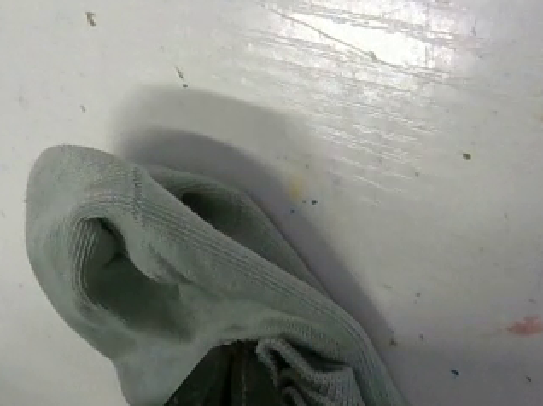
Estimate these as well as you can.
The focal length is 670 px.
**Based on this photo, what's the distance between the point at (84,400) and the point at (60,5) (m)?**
My estimate is 0.139 m.

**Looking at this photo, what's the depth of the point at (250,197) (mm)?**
The point at (250,197) sits about 136 mm away.

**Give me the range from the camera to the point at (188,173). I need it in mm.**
Looks like 140 mm.

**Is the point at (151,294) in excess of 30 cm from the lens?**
no

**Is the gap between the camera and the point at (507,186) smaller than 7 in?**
yes

